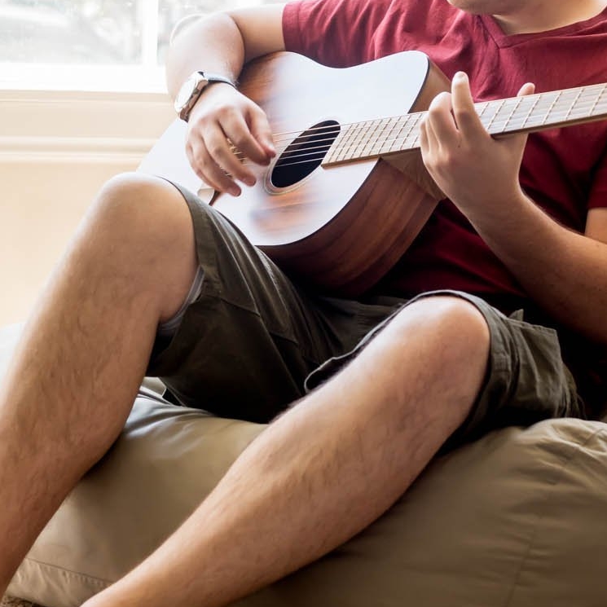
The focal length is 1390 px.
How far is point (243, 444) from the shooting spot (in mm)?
1561

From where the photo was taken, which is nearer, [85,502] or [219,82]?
[85,502]

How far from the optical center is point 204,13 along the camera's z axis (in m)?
2.58

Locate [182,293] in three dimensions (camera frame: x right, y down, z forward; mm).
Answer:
(-134, -11, 1561)

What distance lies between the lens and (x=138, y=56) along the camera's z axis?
2645 millimetres

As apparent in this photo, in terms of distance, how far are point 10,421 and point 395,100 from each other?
614 mm

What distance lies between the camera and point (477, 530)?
4.69 feet

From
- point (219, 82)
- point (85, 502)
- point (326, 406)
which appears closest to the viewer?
point (326, 406)

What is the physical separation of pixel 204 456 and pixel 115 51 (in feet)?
4.18

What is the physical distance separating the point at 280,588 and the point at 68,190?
3.93 ft

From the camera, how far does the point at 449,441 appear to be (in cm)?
149

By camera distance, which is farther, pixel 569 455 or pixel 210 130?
pixel 210 130

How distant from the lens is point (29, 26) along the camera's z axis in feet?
8.50

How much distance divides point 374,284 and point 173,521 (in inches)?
16.6

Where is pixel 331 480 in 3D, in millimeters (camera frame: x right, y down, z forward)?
(28, 174, 1380)

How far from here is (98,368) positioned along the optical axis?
1.53 metres

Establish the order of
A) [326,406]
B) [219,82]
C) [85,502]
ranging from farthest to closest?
[219,82] → [85,502] → [326,406]

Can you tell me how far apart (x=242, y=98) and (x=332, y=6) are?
0.28 metres

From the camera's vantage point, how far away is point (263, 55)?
2175mm

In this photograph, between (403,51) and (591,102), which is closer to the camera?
(591,102)

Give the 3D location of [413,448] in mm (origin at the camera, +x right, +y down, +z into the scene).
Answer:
(112, 147, 1414)

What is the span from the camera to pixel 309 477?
1.38 meters

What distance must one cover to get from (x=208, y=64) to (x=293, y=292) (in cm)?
53
